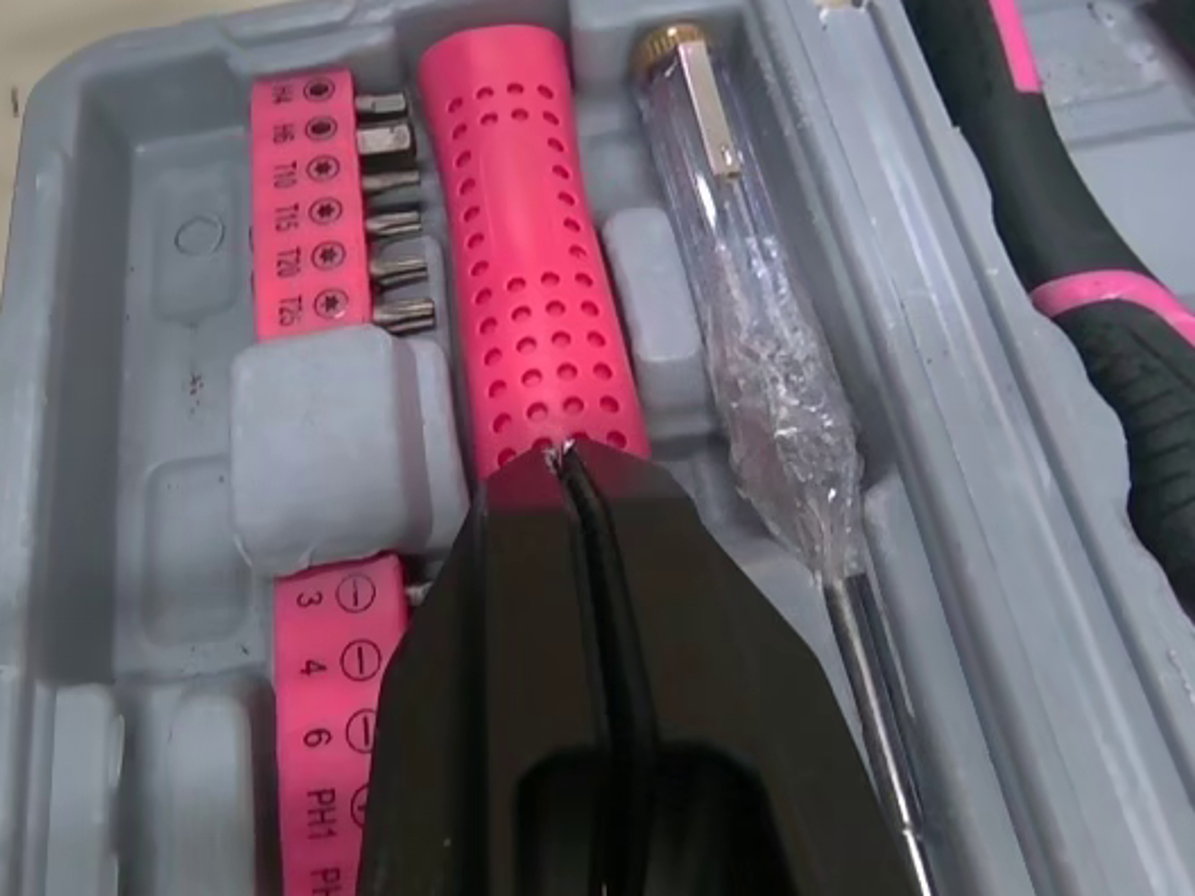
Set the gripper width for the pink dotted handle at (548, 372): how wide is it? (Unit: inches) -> 0.8
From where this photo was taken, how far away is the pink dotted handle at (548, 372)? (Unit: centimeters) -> 10.9
